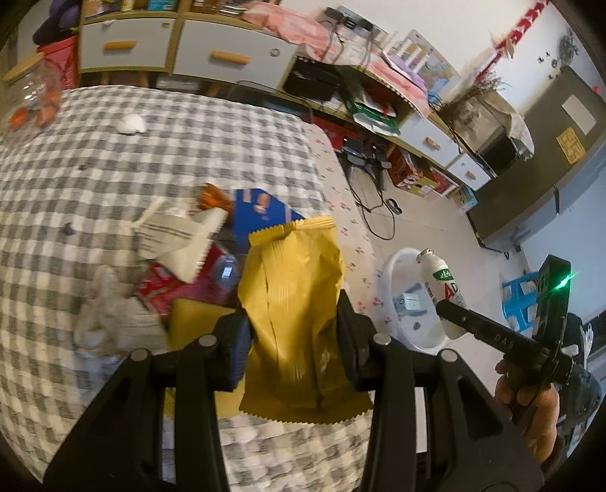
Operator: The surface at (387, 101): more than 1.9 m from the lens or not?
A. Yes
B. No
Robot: B. No
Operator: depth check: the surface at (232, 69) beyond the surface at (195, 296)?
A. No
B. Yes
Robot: B. Yes
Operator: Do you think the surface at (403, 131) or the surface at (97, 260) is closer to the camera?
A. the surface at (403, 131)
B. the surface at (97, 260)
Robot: B. the surface at (97, 260)
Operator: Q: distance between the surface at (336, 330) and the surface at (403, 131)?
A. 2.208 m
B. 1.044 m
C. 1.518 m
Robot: B. 1.044 m
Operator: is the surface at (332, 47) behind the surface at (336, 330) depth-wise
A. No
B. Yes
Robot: B. Yes
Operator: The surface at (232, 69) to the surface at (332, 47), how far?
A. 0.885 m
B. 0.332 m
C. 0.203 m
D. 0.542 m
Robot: B. 0.332 m
